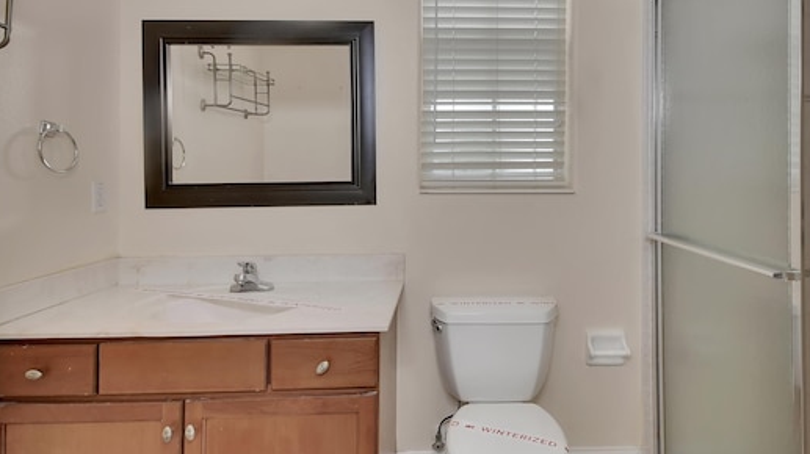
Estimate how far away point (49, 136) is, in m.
1.61
